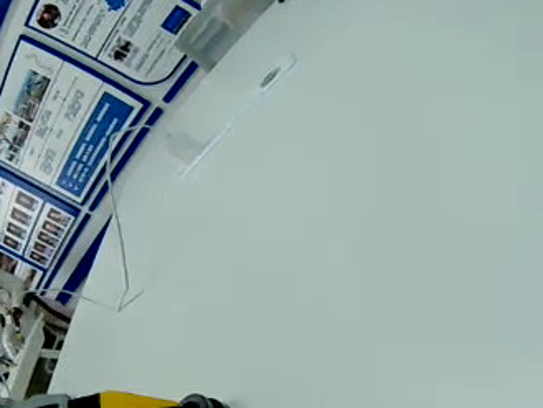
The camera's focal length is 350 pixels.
Measured from the camera, pixel (481, 268) is 0.12 m away.
From pixel (48, 119) to pixel (63, 27) it is 0.75 m.
Looking through the camera, pixel (45, 161) is about 2.37 m away.
In this image, the depth of pixel (86, 129) is roughly 2.28 m.
The distance separating pixel (481, 268) and pixel (368, 98) is roughly 0.17 m.
The depth of pixel (48, 119) is 2.16 m.
